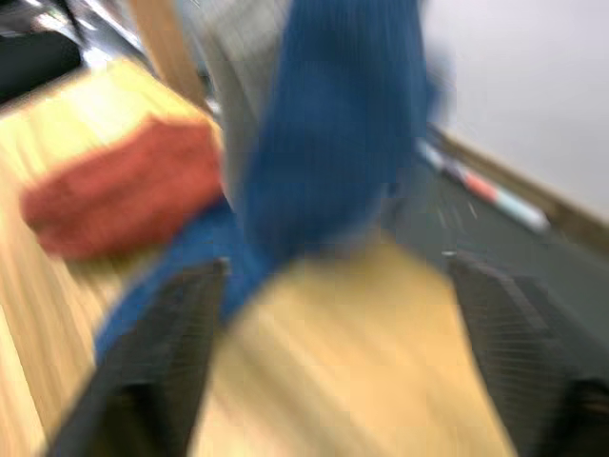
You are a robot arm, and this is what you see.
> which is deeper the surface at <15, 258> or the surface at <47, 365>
the surface at <15, 258>
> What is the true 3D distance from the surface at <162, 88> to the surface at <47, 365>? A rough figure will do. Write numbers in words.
three hundred eighty-eight millimetres
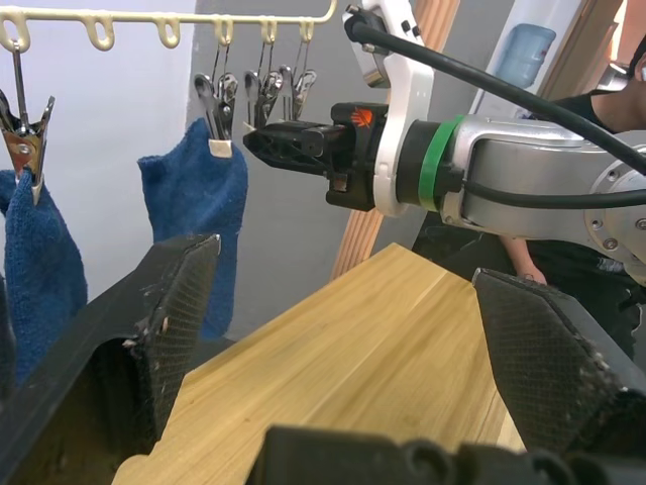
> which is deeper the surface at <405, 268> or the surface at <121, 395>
the surface at <405, 268>
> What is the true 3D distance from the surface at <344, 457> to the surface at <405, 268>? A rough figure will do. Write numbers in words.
five hundred fifty-two millimetres
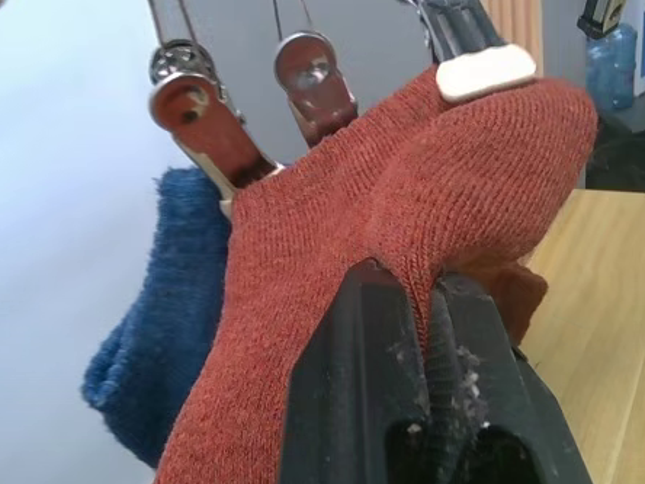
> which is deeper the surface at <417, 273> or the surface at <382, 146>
the surface at <382, 146>
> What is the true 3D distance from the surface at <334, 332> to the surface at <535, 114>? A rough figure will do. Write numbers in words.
sixty-three millimetres
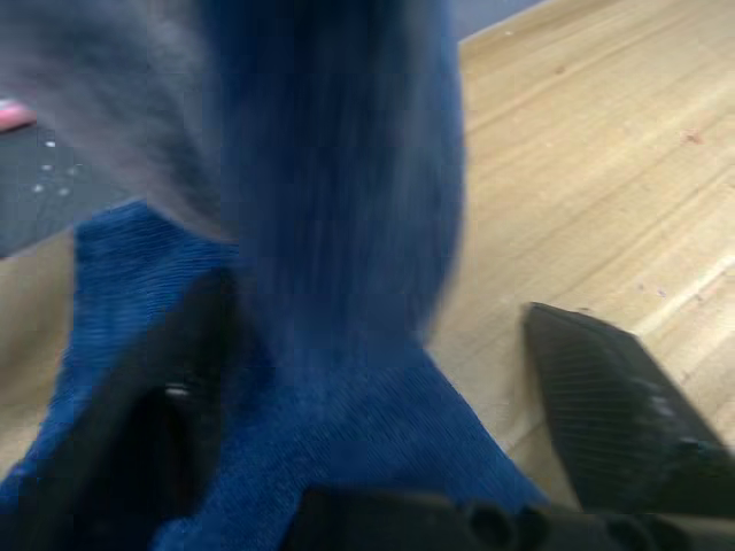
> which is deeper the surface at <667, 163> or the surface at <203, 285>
the surface at <667, 163>
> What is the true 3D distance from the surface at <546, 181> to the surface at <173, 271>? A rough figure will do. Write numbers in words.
one hundred seventeen millimetres
